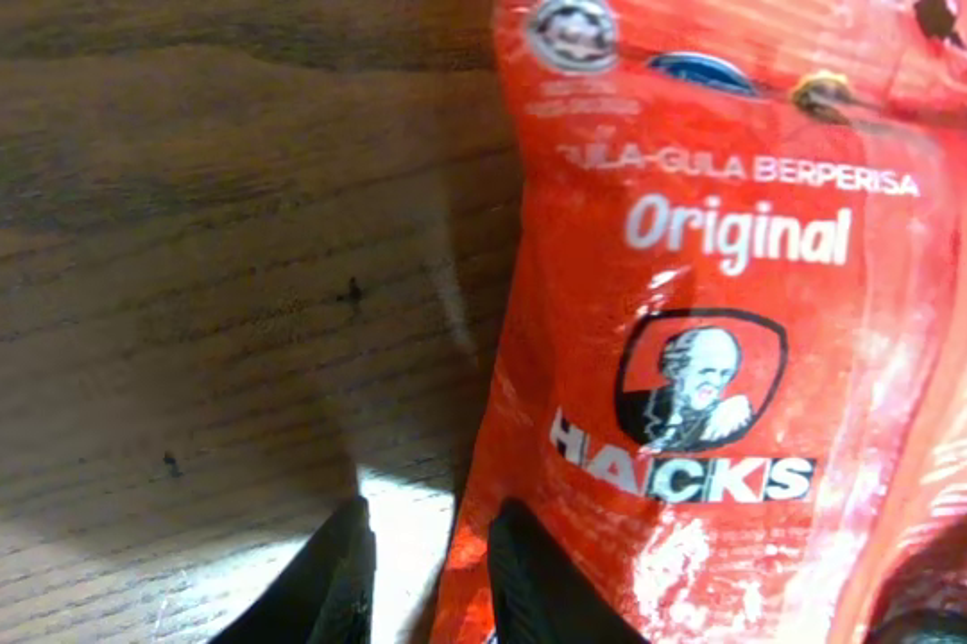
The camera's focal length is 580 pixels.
Question: what move, relative to the hand itself, reaches the packet near (747, 347)
Tell me briefly.
Answer: Move 1.7 inches to the right, 1.4 inches up and 0.2 inches back.

